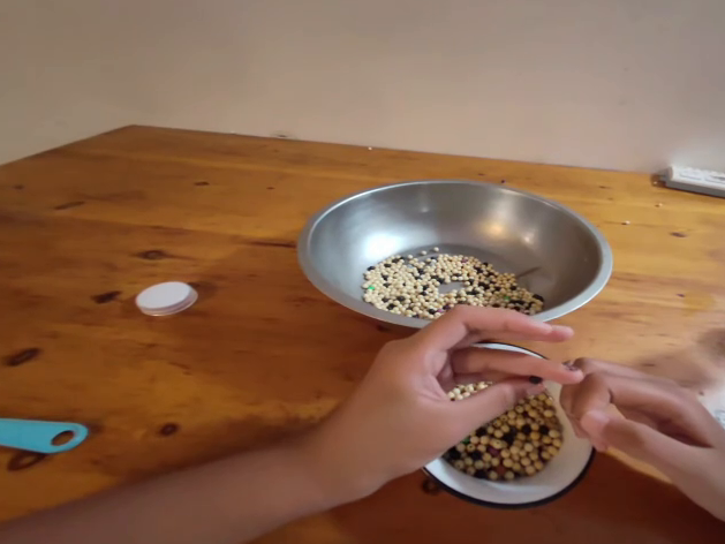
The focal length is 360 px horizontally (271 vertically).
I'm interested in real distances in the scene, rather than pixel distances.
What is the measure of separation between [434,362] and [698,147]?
2.333ft

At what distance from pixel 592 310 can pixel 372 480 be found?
0.262 m

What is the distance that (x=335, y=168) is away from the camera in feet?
1.918

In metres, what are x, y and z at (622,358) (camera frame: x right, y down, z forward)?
(0.210, 0.095, 0.256)

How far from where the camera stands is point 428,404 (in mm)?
155

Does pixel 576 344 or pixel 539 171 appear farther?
pixel 539 171

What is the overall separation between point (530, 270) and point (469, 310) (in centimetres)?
22.2

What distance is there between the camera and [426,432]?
15.3 cm

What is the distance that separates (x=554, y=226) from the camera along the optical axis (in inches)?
11.51

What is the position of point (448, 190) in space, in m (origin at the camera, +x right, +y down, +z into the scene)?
(0.079, -0.101, 0.324)

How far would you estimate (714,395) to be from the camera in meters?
0.221

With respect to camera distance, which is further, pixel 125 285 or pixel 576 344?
pixel 125 285

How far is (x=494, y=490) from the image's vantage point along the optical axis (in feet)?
0.567

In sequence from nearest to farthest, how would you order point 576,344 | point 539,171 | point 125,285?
point 576,344 < point 125,285 < point 539,171

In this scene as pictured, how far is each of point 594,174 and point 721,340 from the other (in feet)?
1.371

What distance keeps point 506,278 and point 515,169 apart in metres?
0.349

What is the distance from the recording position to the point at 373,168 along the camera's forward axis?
0.583m

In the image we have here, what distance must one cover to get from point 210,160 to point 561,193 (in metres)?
0.529

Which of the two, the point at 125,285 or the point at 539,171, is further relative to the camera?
the point at 539,171

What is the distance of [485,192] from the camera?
1.023 feet

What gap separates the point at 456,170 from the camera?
57.3cm

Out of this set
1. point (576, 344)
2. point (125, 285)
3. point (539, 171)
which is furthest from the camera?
point (539, 171)

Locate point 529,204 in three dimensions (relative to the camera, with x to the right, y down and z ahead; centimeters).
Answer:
(14.9, -8.2, 29.9)
